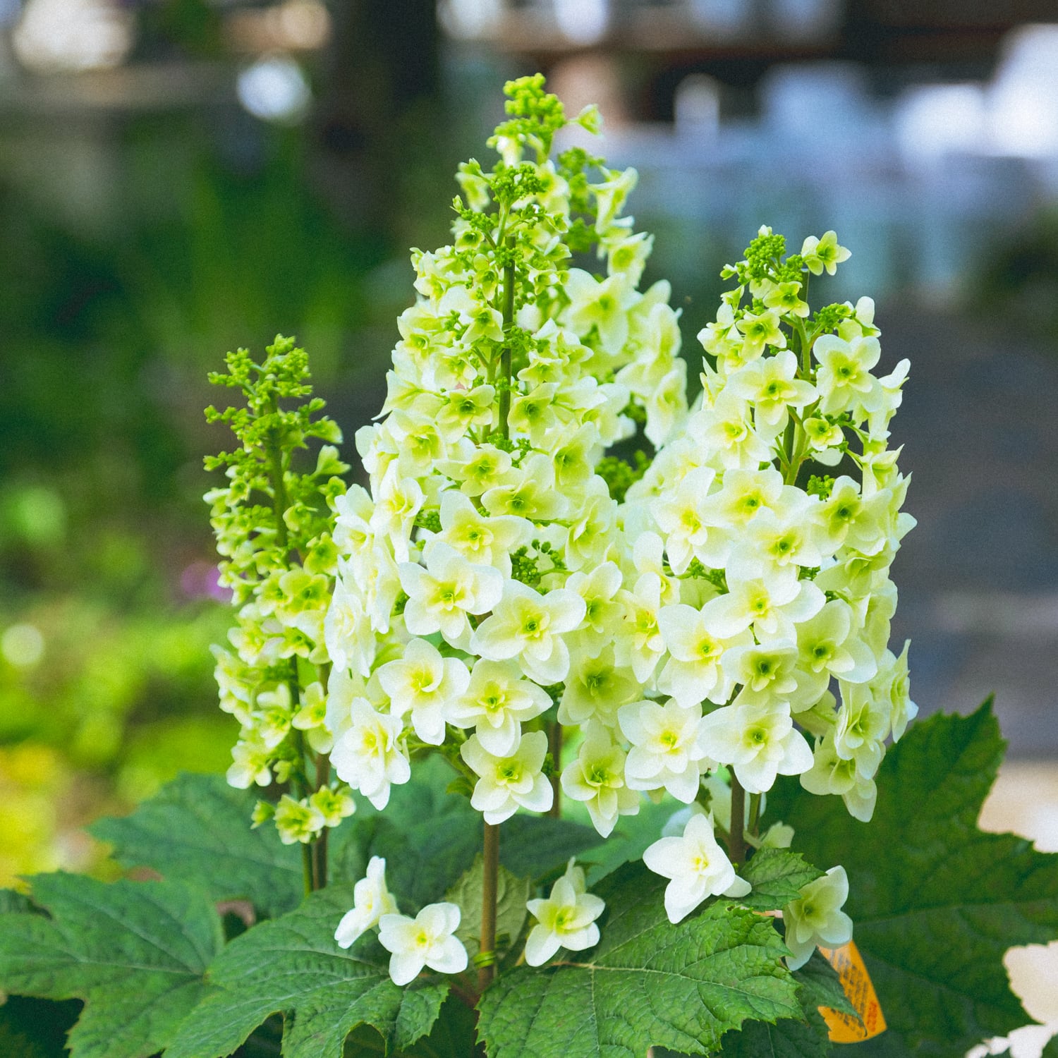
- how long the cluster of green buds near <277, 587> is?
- about 21.2 cm
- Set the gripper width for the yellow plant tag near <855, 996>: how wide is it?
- about 2.3 cm
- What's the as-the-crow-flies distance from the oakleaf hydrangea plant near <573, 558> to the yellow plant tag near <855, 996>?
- about 22.0 cm
